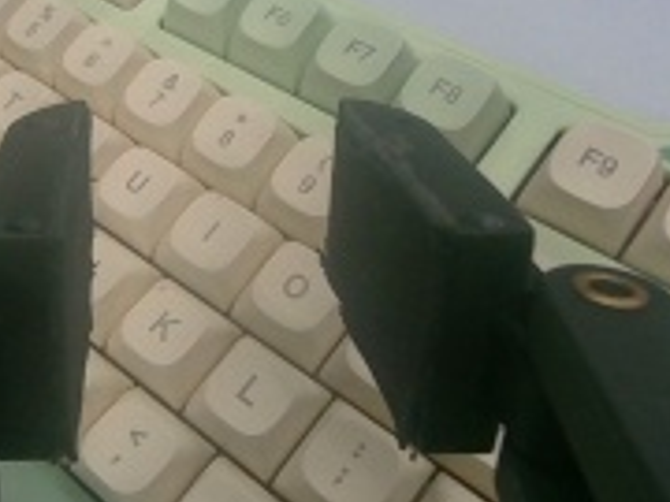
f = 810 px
Measured from the camera, is the point at 478,16 farther than the point at 202,466?
Yes
Estimate the distance that separates the point at 132,139 and the point at 567,184.
8.2 cm
Along the viewing direction, how far away is the point at 132,139?
16.2 cm
how far the point at 433,243 from the point at 478,16
15.3 cm
Say the depth of the point at 113,68.
16.2 cm
The point at 433,243 is how far from the camera?
7.9 cm
From the camera, how far is the point at 307,396?
13.3 cm
What is the distance between the camera and the point at 567,184?
14.5 cm
